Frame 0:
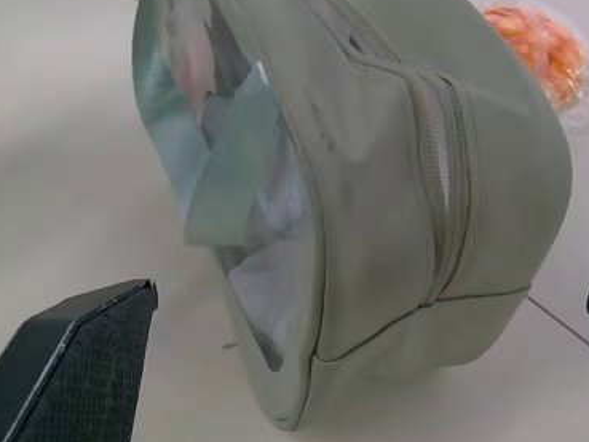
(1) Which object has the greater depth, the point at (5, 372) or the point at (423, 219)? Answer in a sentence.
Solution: Of the point at (5, 372) and the point at (423, 219), the camera is farther from the point at (423, 219).
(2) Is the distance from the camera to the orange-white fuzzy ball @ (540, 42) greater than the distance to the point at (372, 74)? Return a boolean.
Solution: True
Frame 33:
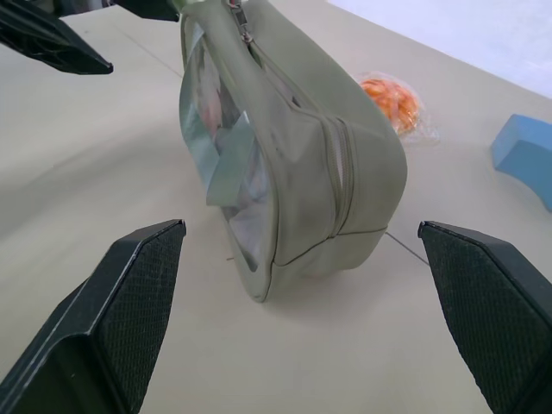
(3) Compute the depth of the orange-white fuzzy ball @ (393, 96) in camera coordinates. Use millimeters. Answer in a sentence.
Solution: The orange-white fuzzy ball @ (393, 96) sits 422 millimeters from the camera.
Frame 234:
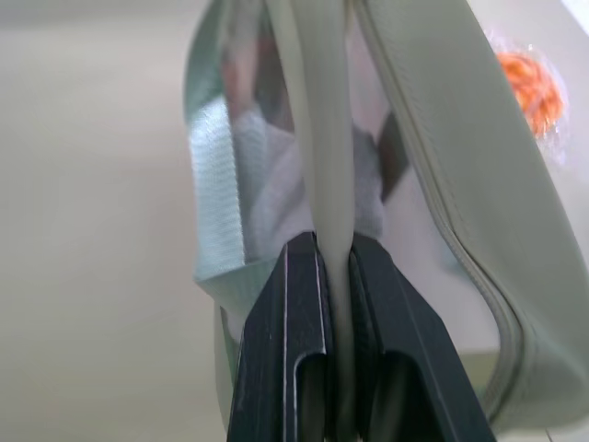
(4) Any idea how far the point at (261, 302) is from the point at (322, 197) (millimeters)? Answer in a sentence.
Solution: The real-world distance between the point at (261, 302) and the point at (322, 197) is approximately 27 millimeters.
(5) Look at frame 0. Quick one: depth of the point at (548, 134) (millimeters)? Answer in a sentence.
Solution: The camera is separated from the point at (548, 134) by 185 millimeters.
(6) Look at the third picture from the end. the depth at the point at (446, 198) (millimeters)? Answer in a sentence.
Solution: The point at (446, 198) has a depth from the camera of 173 millimeters.
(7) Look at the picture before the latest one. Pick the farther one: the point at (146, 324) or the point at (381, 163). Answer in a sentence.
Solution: From the camera's viewpoint, the farther of the point at (146, 324) and the point at (381, 163) is the point at (381, 163).
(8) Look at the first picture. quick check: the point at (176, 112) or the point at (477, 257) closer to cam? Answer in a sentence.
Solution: Between the point at (176, 112) and the point at (477, 257), the one that comes first in depth is the point at (477, 257).
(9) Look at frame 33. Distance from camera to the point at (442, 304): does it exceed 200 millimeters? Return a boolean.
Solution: False
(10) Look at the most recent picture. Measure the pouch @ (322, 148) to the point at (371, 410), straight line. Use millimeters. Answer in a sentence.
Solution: The estimated distance from the point at (371, 410) to the pouch @ (322, 148) is 51 millimeters.
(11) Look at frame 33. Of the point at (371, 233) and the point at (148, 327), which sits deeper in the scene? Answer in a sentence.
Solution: Comparing the point at (148, 327) and the point at (371, 233), the more distant object is the point at (371, 233).
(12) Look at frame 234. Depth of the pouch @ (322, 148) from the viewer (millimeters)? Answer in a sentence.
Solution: The camera sees the pouch @ (322, 148) at a depth of 79 millimeters.
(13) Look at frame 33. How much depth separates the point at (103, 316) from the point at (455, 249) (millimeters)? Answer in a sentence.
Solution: From the camera, the point at (455, 249) is more distant than the point at (103, 316) by 26 millimeters.
